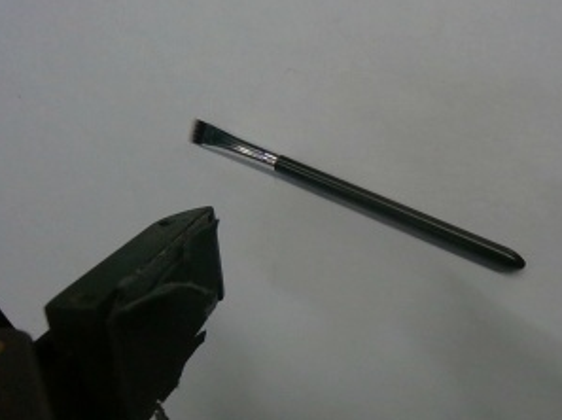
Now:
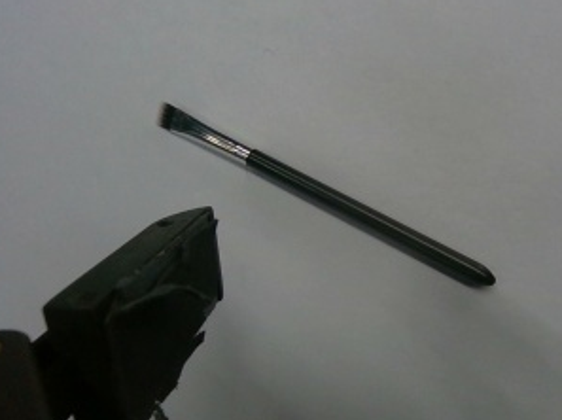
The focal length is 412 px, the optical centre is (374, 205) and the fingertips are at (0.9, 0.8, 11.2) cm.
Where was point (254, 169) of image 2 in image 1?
[283, 174]
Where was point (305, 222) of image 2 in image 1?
[333, 220]
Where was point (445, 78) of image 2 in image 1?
[459, 83]
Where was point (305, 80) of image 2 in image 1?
[327, 92]
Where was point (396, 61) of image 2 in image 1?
[412, 72]
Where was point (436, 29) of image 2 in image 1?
[447, 41]
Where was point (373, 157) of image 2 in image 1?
[396, 157]
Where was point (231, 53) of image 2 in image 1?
[256, 73]
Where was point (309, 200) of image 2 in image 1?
[337, 200]
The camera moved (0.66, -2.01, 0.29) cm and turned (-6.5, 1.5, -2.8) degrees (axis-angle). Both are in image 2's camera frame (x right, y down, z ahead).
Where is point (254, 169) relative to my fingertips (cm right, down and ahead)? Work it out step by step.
Match in image 1: (283, 174)
Lens distortion: small
With the camera's turn undone = (283, 174) rotated by (6.5, -1.5, 2.8) degrees = (273, 121)
Parallax in y = 121 − 169 = -48 px
Pixels from centre = 121 − 205 = -84 px
Depth = (focal length × move down − pixels from centre × move ahead) / parallax = (412 × (-2.01) − (-84) × 0.29) / (-48) = (-828.12 − (-24.36)) / (-48) = -803.76 / (-48) = 16.7 cm
Right of the camera = (x − centre x) × depth / focal length = (254 − 374) × 16.7 / 412 = -4.9 cm
Down from the camera = (y − centre y) × depth / focal length = (169 − 205) × 16.7 / 412 = -1.5 cm
Offset = (right, down, depth) − fingertips = (-4.9, -1.5, 16.7) − (0.9, 0.8, 11.2) = (-5.8, -2.3, 5.5) cm
Between the fingers? no
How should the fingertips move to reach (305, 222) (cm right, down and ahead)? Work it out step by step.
Match in image 1: (333, 220)
Lens distortion: small
With the camera's turn undone = (333, 220) rotated by (6.5, -1.5, 2.8) degrees = (322, 171)
Parallax in y = 171 − 222 = -51 px
Pixels from centre = 171 − 205 = -34 px
Depth = (focal length × move down − pixels from centre × move ahead) / parallax = (412 × (-2.01) − (-34) × 0.29) / (-51) = (-828.12 − (-9.86)) / (-51) = -818.26 / (-51) = 16.0 cm
Right of the camera = (x − centre x) × depth / focal length = (305 − 374) × 16.0 / 412 = -2.7 cm
Down from the camera = (y − centre y) × depth / focal length = (222 − 205) × 16.0 / 412 = 0.7 cm
Offset = (right, down, depth) − fingertips = (-2.7, 0.7, 16.0) − (0.9, 0.8, 11.2) = (-3.6, -0.1, 4.8) cm
Between the fingers? no
